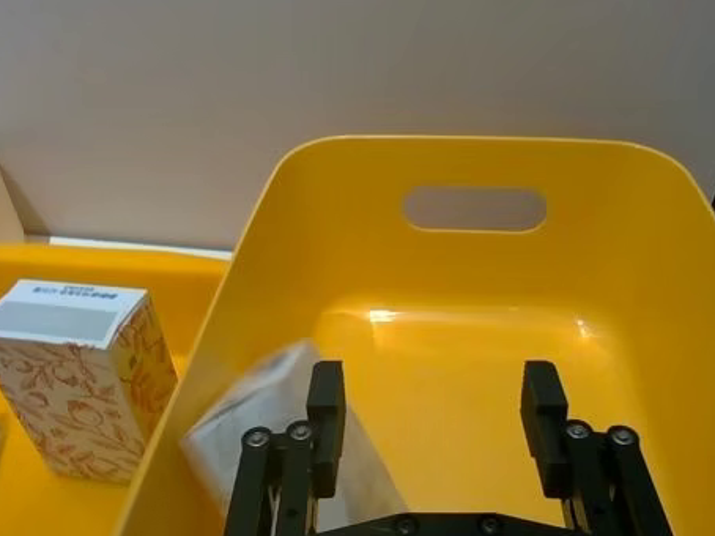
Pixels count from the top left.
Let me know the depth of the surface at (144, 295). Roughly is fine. About 27 cm
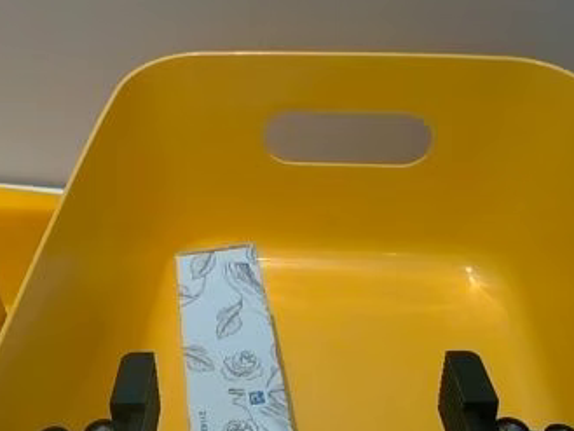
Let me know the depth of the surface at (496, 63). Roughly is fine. About 31 cm
